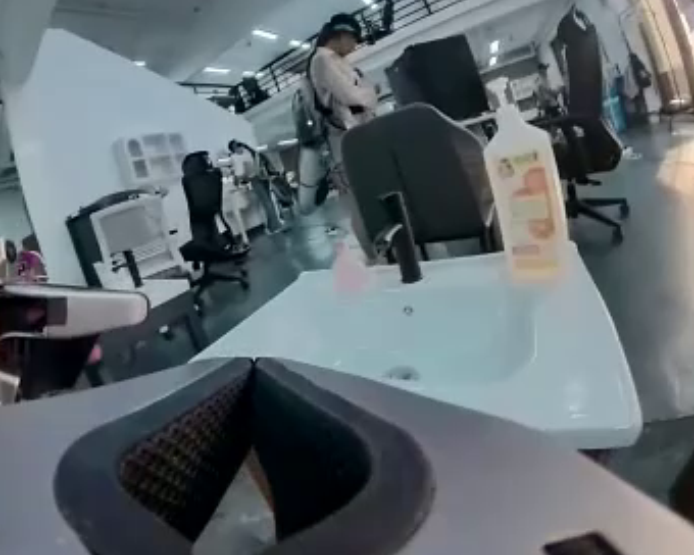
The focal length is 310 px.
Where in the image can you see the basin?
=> 456,329
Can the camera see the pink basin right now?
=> no
